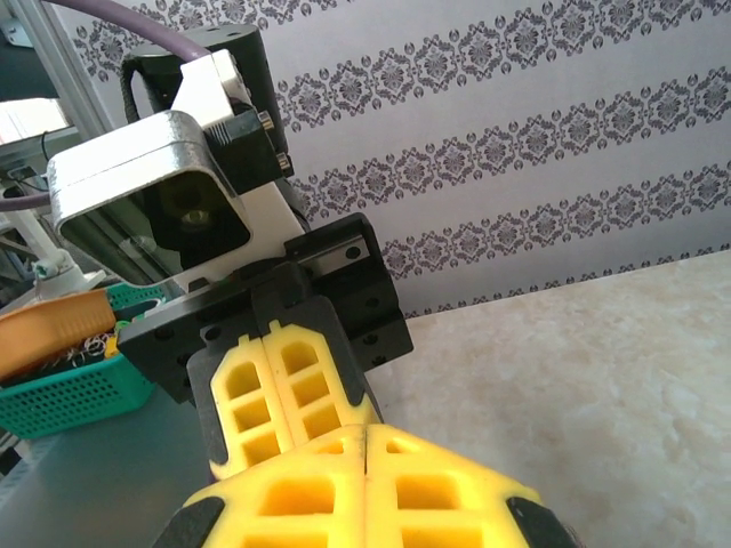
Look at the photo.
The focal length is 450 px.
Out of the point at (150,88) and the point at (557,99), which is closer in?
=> point at (150,88)
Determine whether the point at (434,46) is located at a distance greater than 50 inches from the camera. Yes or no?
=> No.
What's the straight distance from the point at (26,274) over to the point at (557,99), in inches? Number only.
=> 177.4
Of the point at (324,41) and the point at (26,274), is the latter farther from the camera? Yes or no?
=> Yes.
